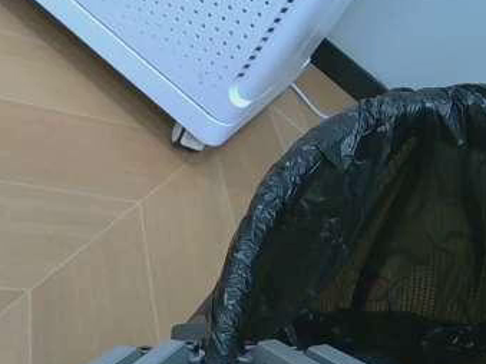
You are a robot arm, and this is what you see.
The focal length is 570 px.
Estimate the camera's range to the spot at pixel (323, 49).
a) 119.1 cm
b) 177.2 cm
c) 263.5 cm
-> a
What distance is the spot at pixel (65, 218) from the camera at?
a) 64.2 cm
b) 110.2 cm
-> a
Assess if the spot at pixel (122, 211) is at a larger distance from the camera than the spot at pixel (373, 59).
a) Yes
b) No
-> b
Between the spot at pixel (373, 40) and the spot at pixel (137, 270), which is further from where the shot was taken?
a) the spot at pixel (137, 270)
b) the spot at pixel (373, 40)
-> b
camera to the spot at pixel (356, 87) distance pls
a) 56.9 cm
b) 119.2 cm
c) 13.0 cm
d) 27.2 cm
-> b
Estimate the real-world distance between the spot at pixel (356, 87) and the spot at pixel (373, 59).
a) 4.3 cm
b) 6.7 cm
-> b
